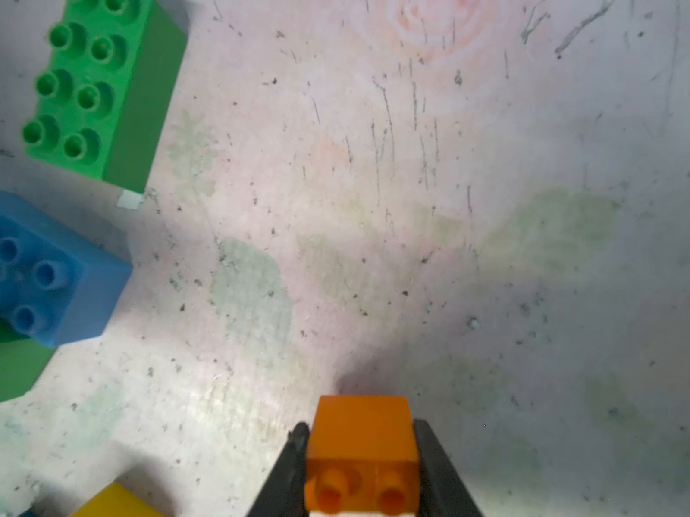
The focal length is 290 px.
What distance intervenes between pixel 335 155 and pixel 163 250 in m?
0.081

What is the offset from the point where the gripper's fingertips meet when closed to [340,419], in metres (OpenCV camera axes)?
(-0.005, -0.009, -0.008)

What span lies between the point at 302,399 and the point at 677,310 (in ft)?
0.469

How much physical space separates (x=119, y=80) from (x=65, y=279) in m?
0.069

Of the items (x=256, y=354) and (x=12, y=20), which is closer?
(x=256, y=354)

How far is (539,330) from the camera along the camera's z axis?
0.350 feet

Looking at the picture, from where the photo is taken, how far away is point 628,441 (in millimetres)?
101

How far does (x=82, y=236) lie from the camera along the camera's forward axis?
5.07 inches

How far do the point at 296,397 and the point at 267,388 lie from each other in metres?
0.012

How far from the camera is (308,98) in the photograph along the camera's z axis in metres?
0.122

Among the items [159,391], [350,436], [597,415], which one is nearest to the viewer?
[350,436]

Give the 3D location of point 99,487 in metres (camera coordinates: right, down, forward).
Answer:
(-0.103, 0.090, 0.123)

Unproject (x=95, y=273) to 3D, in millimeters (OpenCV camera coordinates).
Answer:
(-92, 5, 111)

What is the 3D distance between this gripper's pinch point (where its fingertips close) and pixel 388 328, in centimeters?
3.6

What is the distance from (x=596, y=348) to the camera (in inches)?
4.09

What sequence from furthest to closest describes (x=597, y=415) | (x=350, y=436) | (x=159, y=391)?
(x=159, y=391) > (x=597, y=415) > (x=350, y=436)

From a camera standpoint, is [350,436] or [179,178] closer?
[350,436]

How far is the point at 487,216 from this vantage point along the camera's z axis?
0.111 metres

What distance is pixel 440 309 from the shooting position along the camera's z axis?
111 millimetres

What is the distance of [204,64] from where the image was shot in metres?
0.127

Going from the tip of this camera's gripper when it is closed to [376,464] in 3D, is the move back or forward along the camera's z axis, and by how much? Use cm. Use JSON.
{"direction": "back", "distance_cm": 2.2}

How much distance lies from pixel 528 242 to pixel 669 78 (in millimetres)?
76

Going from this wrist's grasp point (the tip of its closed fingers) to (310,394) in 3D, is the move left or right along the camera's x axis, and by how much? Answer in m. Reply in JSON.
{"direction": "left", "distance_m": 0.017}

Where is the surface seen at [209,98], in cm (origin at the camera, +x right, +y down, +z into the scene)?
(-5.7, -6.3, 12.6)

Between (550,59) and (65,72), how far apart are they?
0.586ft

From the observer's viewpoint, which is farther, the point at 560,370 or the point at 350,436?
the point at 560,370

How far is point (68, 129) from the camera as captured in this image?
11.1 centimetres
